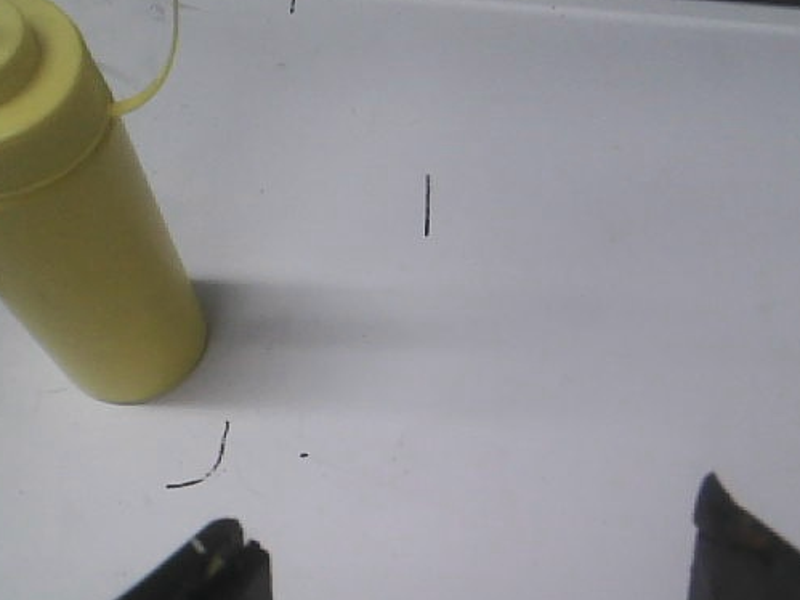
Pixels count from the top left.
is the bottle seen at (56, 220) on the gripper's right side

No

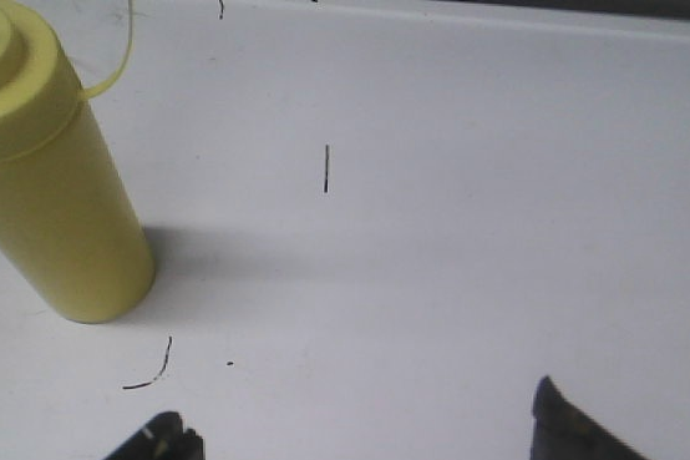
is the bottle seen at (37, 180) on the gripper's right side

No

